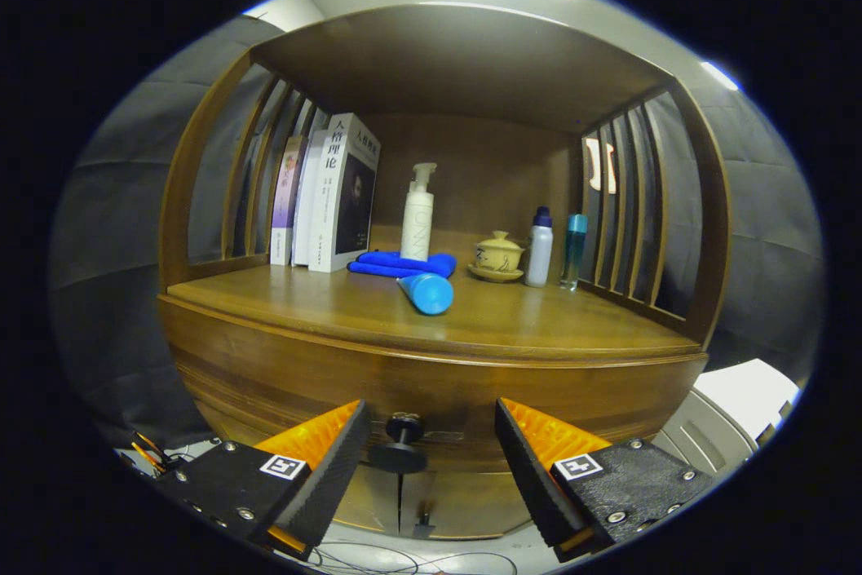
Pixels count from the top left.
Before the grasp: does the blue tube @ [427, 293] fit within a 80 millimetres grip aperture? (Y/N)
Y
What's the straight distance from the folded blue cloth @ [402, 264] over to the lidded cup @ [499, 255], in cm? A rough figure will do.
14 centimetres
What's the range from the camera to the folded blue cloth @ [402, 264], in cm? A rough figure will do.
35 centimetres
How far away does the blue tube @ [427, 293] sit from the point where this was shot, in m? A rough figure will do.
0.20 metres
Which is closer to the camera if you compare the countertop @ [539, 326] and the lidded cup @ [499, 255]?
The countertop
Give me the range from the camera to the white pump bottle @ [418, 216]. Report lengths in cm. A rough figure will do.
38 centimetres
